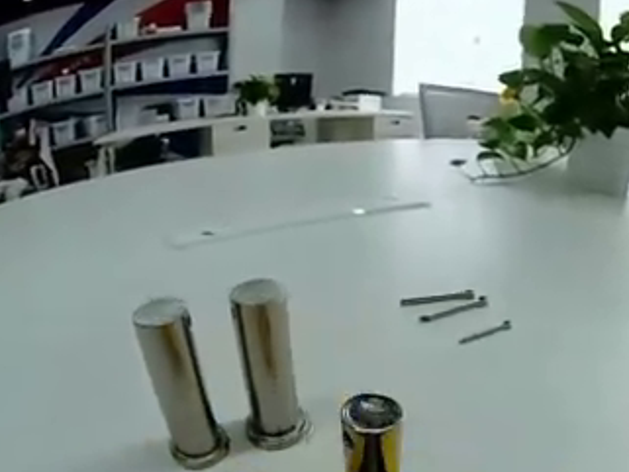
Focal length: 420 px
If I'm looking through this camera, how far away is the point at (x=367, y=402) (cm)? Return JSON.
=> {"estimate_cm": 9.2}
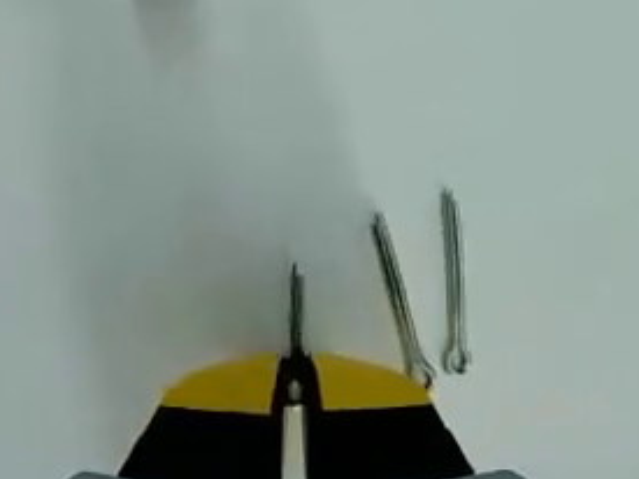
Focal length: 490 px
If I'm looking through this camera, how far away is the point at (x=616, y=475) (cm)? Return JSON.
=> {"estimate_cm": 14.5}
